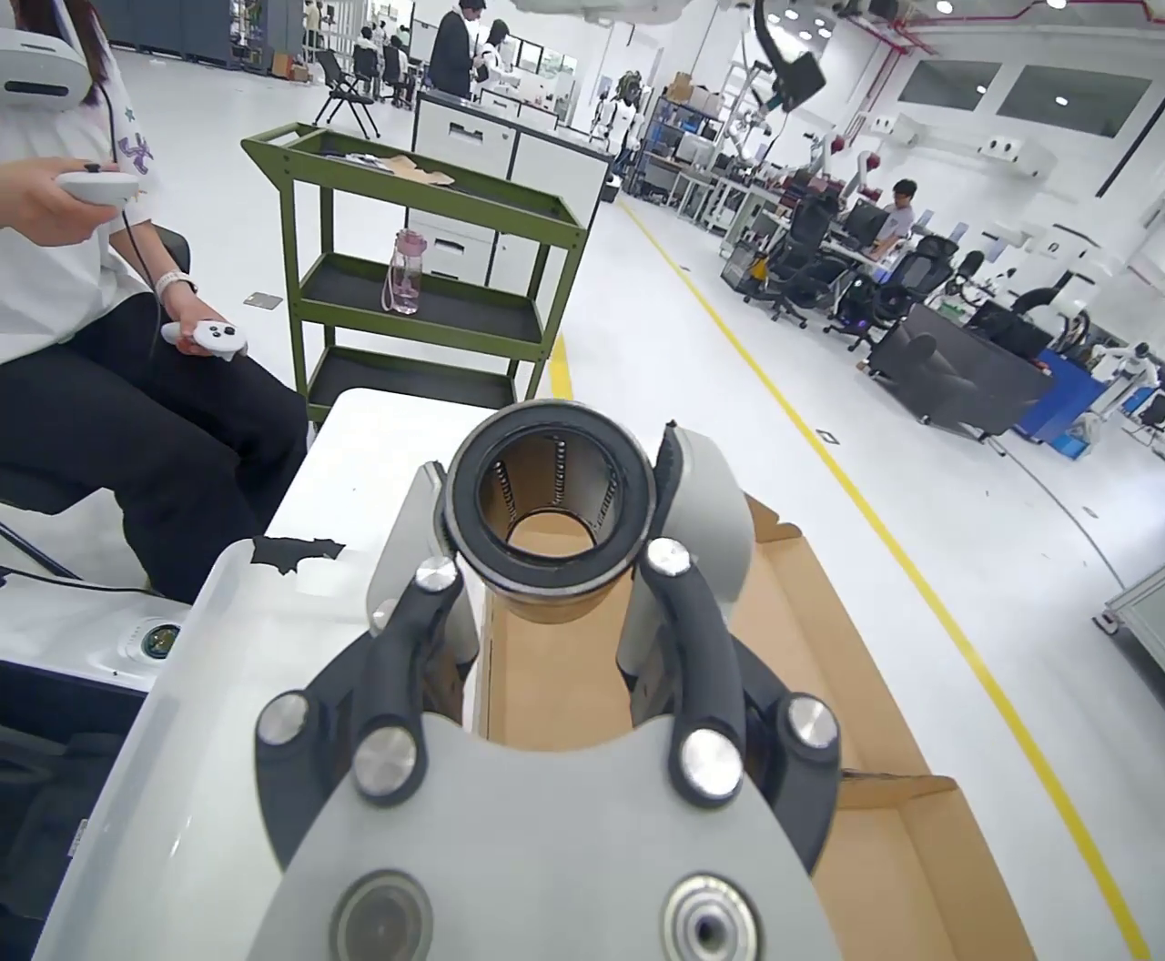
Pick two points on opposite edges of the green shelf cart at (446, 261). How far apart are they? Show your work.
Physical span ≈ 67.9 cm
Edges: (285, 274), (581, 252)
Span in the image = √((581 - 285)² + (274 - 252)²) = 297 px
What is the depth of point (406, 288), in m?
1.167
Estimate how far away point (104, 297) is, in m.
0.590
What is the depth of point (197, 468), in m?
0.601
